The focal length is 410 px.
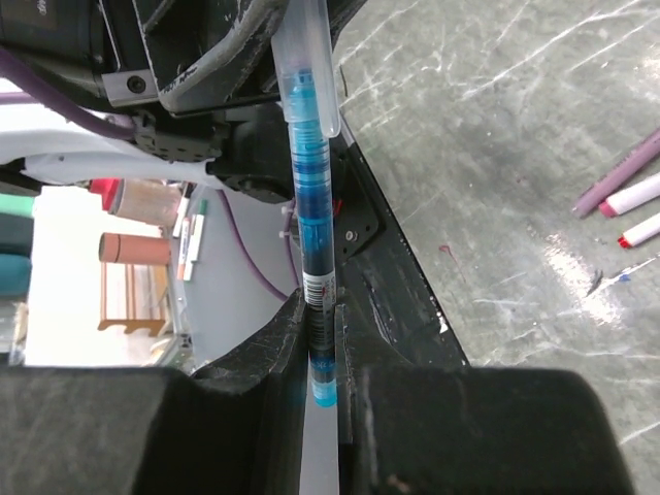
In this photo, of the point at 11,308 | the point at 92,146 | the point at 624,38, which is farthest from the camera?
the point at 11,308

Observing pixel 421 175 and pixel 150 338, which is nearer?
pixel 421 175

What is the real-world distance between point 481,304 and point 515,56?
0.670 ft

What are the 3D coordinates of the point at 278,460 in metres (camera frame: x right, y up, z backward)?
(-0.010, -0.035, -0.066)

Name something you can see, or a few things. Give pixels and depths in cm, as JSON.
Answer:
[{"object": "translucent pen cap", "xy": [305, 41], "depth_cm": 8.5}, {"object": "blue pen", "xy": [311, 238], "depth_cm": 11.1}]

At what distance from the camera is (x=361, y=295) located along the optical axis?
423 millimetres

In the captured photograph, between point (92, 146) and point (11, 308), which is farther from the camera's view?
point (11, 308)

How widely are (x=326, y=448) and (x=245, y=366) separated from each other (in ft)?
0.08

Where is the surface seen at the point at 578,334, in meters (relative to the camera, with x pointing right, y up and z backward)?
(0.162, -0.060, -0.271)

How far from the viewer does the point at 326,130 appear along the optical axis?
9.6cm

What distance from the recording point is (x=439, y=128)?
14.85 inches

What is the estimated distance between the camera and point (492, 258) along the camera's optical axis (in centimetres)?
32.3

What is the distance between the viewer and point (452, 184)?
360 millimetres

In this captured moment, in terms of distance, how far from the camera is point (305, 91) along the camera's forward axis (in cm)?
9.0

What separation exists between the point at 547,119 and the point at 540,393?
321 mm

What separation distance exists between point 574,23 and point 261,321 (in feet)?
1.57

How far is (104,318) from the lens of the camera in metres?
2.02

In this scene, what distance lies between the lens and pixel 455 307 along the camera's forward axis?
0.34 m
